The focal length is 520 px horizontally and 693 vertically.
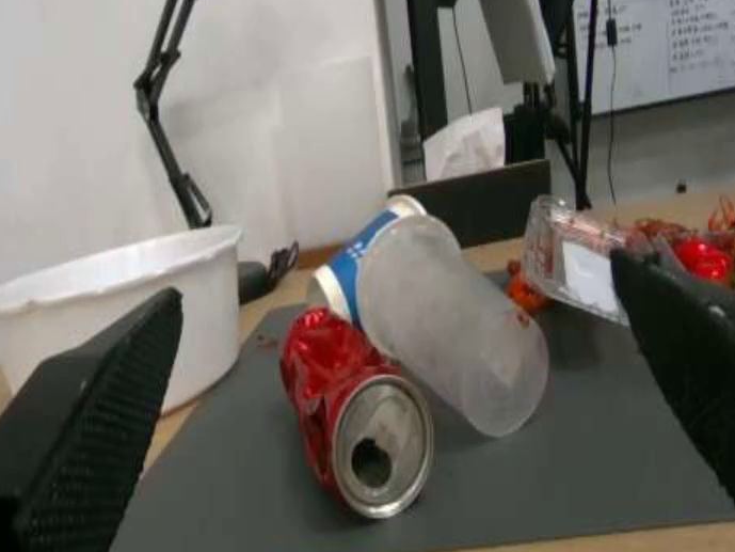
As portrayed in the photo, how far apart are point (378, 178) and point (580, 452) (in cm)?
56.1

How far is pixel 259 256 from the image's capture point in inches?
34.55

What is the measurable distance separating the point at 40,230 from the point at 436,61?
748 mm

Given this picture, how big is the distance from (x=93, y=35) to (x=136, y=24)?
0.08 m

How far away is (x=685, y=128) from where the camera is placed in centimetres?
265.7

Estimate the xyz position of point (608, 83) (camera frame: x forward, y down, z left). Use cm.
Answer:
(242.8, -67.1, -111.9)

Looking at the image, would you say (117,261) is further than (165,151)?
No

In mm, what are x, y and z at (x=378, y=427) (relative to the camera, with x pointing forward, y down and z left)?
(256, 55, -5)

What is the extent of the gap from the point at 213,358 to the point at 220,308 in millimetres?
33

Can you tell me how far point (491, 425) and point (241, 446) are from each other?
16.3cm

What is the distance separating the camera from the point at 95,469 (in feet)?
0.27

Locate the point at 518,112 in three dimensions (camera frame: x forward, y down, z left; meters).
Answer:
(2.285, -0.536, -0.660)

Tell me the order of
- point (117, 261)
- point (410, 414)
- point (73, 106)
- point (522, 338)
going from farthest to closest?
1. point (73, 106)
2. point (117, 261)
3. point (522, 338)
4. point (410, 414)

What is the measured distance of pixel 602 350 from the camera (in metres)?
0.38

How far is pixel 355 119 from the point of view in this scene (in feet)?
2.56

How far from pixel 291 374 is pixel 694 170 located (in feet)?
9.71

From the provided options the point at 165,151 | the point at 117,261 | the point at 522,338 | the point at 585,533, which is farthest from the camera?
the point at 165,151

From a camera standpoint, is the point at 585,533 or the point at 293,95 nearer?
the point at 585,533

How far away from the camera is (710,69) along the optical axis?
2399 mm

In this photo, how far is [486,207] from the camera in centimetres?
73.8

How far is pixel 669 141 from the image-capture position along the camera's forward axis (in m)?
2.67

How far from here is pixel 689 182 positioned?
2716 millimetres

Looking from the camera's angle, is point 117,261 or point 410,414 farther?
point 117,261
